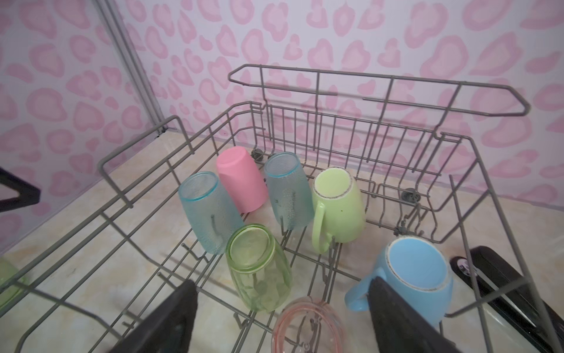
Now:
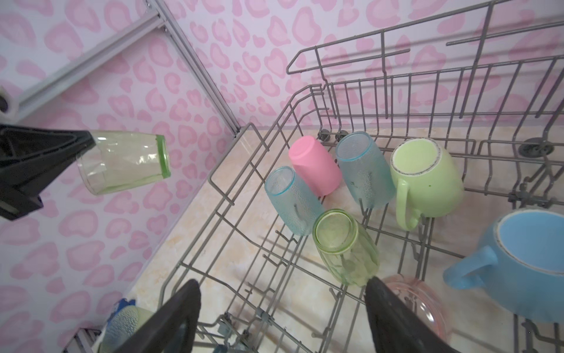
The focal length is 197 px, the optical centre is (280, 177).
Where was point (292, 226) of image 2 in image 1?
[205, 242]
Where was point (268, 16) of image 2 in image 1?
[219, 23]
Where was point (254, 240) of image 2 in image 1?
[153, 257]
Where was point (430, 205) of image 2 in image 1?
[340, 229]
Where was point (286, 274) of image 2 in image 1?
hidden
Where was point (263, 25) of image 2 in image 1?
[212, 29]
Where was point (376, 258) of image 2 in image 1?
[289, 280]
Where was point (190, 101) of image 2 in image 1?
[104, 79]
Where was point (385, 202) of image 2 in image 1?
[304, 225]
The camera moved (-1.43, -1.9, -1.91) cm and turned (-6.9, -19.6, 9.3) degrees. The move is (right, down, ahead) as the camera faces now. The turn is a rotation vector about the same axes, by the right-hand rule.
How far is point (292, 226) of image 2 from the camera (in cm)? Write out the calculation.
Match in image 1: (205, 242)
Lens distortion: small
Corrected for the turn = (205, 242) rotated by (6.9, 19.6, -9.3) degrees = (285, 219)
Parallax in x = 285 - 292 = -7 px, too small to triangulate
Estimated depth ≈ 36.4 cm
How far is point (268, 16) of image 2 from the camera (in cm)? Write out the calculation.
Match in image 1: (219, 23)
Lens distortion: small, but non-square pixels can throw off triangulation
Estimated depth ≈ 47.0 cm
